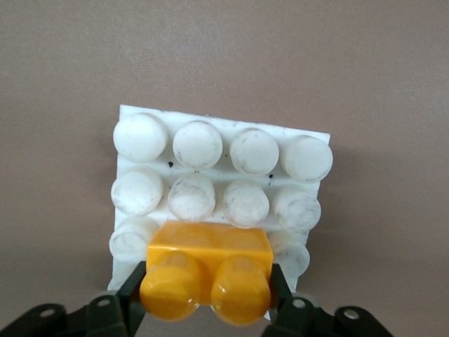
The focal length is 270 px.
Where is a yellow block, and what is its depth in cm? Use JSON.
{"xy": [203, 263], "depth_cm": 13.8}
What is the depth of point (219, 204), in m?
0.18
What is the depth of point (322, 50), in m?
0.17
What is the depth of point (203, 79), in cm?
16.5
